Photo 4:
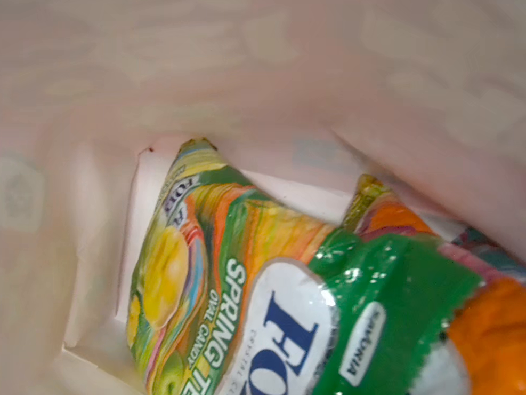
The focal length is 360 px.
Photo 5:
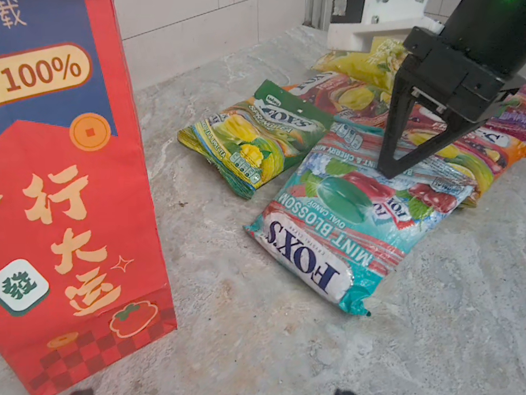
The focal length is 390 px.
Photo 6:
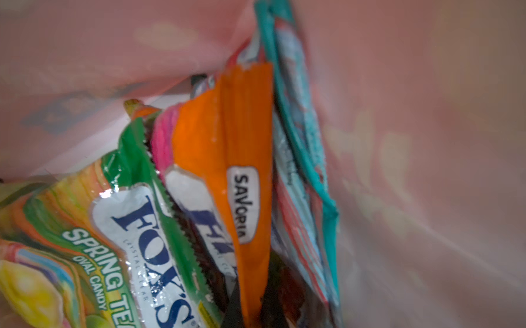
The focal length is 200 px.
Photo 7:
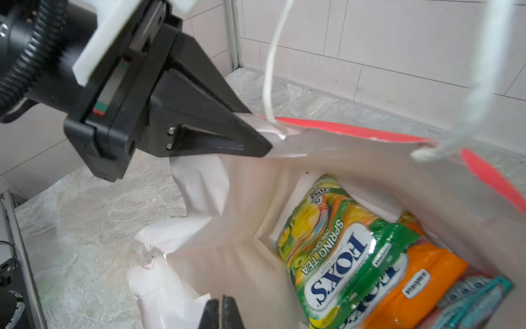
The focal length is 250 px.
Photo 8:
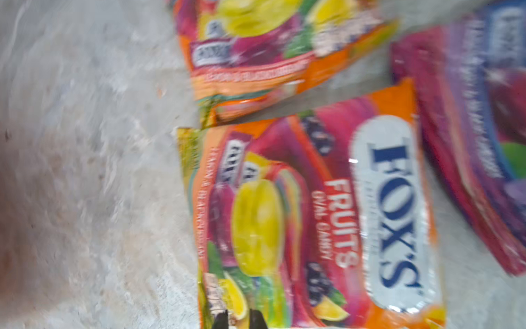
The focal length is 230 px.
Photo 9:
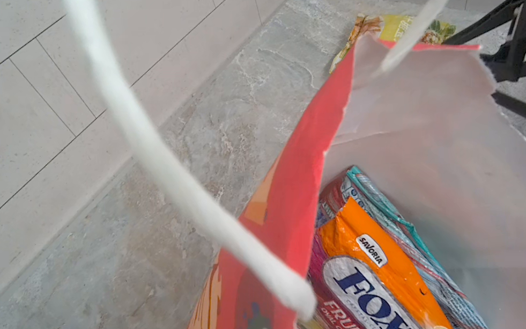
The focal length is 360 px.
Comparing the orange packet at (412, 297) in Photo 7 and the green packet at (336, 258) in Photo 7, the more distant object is the green packet.
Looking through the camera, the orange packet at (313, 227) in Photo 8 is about 5.1 inches away.
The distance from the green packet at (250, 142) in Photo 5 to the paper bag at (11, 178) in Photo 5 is 12.3 inches.
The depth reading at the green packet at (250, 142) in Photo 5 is 18.1 inches.
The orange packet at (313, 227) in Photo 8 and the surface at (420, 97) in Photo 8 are 3.6 inches apart.
